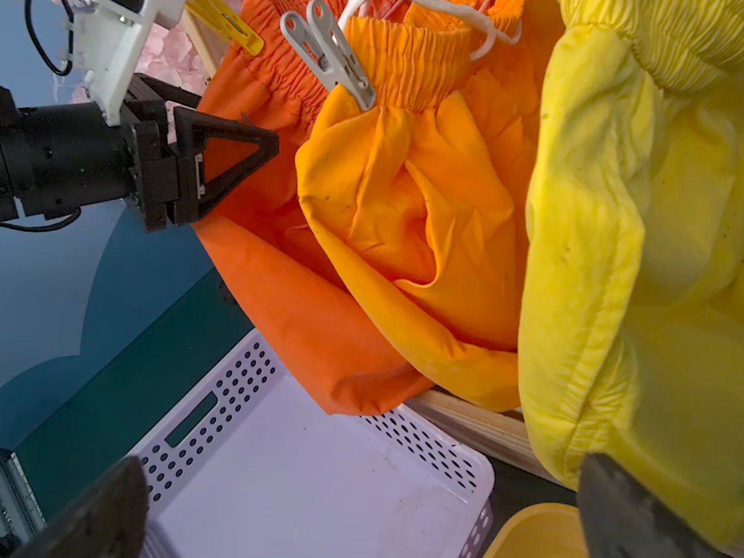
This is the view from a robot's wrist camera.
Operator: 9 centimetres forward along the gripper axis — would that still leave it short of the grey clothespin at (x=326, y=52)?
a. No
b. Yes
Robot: b
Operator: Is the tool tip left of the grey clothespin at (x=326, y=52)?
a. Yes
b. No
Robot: b
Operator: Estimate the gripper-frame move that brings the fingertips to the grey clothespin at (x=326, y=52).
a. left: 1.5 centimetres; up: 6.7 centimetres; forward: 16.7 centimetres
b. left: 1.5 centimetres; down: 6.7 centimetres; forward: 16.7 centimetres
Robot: a
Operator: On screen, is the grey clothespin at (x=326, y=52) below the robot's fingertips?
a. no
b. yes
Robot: a
